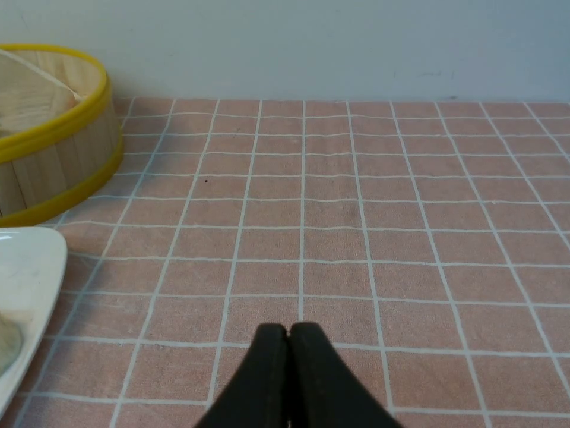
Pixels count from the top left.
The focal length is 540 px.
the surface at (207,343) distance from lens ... 31.8cm
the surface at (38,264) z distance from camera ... 35.9cm
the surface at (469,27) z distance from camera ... 55.8cm
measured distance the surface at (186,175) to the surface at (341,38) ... 22.8cm
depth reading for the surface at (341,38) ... 57.0cm
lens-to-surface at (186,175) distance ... 48.0cm
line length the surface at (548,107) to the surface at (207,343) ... 46.7cm
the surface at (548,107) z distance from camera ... 59.0cm
